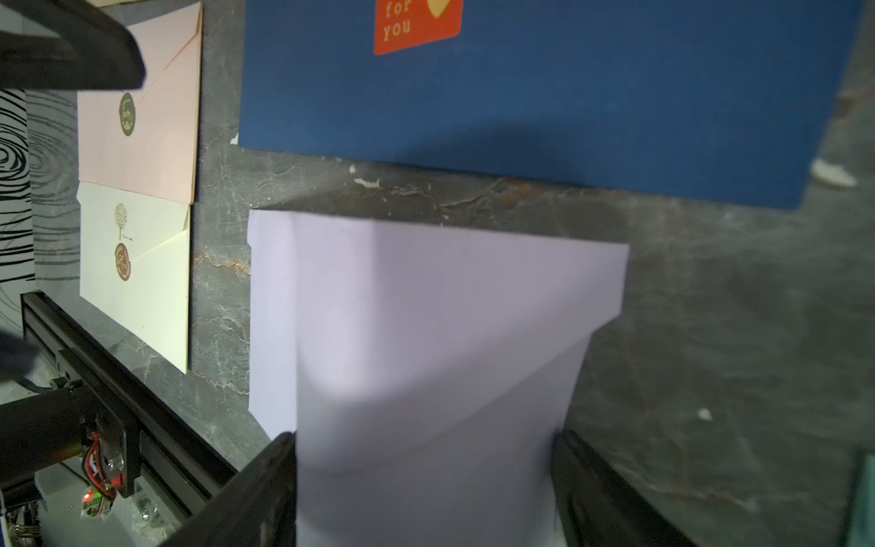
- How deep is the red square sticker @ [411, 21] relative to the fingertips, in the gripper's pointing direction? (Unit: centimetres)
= 7.6
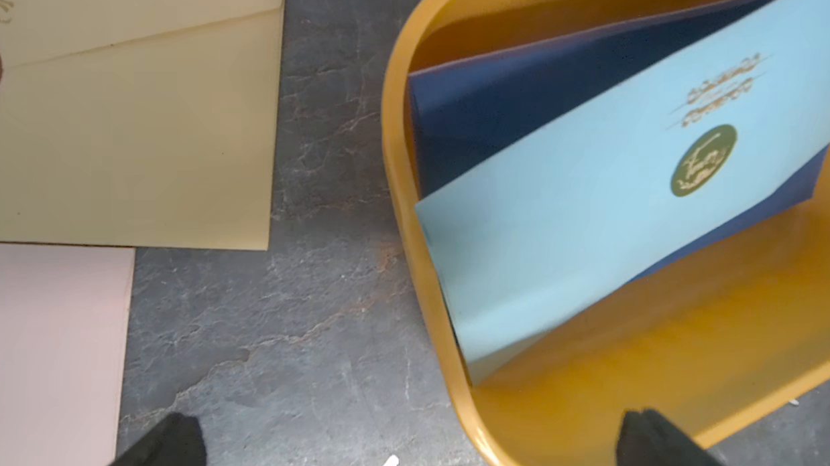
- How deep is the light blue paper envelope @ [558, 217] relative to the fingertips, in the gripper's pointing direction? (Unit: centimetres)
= 5.9
